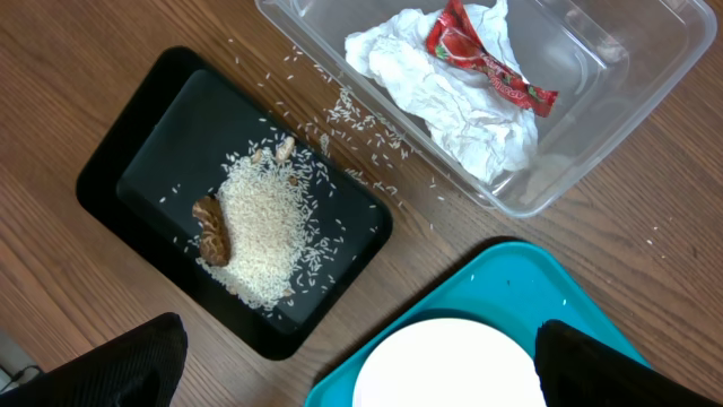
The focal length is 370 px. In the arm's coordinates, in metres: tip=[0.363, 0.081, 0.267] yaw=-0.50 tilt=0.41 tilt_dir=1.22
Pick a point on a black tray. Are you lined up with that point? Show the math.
Black tray: at (189, 122)
Where the gripper would land: (380, 226)
Offset right in the image: about -0.196 m
Offset up in the image: about 0.103 m
Image right, in the arm's axes = (cos(yaw), sin(yaw)) = (cos(-0.50), sin(-0.50)) = (0.878, -0.479)
Image up, in the arm's axes = (-sin(yaw), cos(yaw)) = (0.479, 0.878)
Move = offset right * image right + offset up * image up = -0.196 * (0.878, -0.479) + 0.103 * (0.479, 0.878) = (-0.123, 0.184) m
Target = tip + move = (0.363, 0.081) + (-0.123, 0.184) = (0.240, 0.265) m
Length of the move = sqrt((-0.123)^2 + 0.184^2) = 0.221 m
Lined up (within 0.02 m)? 0.221 >= 0.02, so no
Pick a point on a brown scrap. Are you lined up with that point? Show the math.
Brown scrap: at (215, 247)
Where the gripper would land: (380, 226)
Offset right in the image: about -0.160 m
Offset up in the image: about -0.020 m
Image right, in the arm's axes = (cos(yaw), sin(yaw)) = (cos(-0.50), sin(-0.50)) = (0.878, -0.479)
Image up, in the arm's axes = (-sin(yaw), cos(yaw)) = (0.479, 0.878)
Move = offset right * image right + offset up * image up = -0.160 * (0.878, -0.479) + (-0.020) * (0.479, 0.878) = (-0.150, 0.059) m
Target = tip + move = (0.363, 0.081) + (-0.150, 0.059) = (0.213, 0.140) m
Length of the move = sqrt((-0.150)^2 + 0.059^2) = 0.161 m
Lined up (within 0.02 m)? 0.161 >= 0.02, so no
